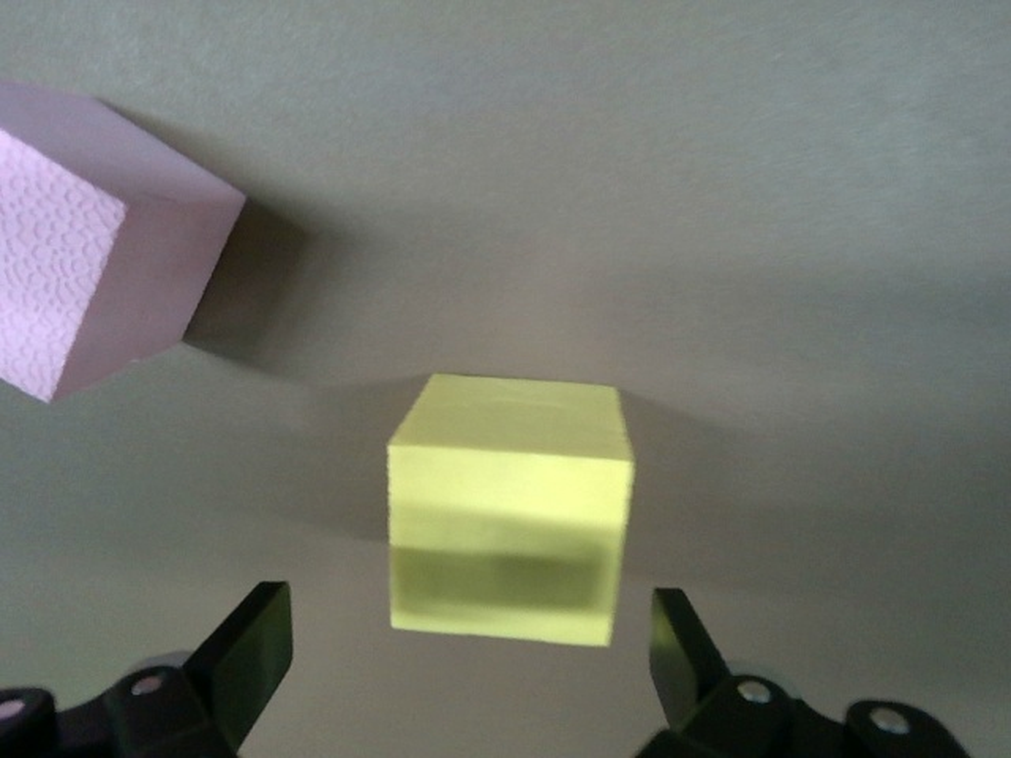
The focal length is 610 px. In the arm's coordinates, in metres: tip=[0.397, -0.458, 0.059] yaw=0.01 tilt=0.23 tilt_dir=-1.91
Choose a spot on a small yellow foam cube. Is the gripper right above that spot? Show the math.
Small yellow foam cube: at (509, 506)
Where the gripper would land: (473, 610)
Offset right in the image: about 0.011 m
Offset up in the image: about 0.033 m
Image right, in the arm's axes = (cos(yaw), sin(yaw)) = (cos(0.01), sin(0.01)) = (1.000, 0.010)
Image up, in the arm's axes = (-sin(yaw), cos(yaw)) = (-0.010, 1.000)
Move = offset right * image right + offset up * image up = 0.011 * (1.000, 0.010) + 0.033 * (-0.010, 1.000) = (0.011, 0.033) m
Goal = tip + move = (0.397, -0.458) + (0.011, 0.033) = (0.408, -0.425) m
Length of the move = sqrt(0.011^2 + 0.033^2) = 0.035 m
Lined up (within 0.02 m)? 0.035 >= 0.02, so no
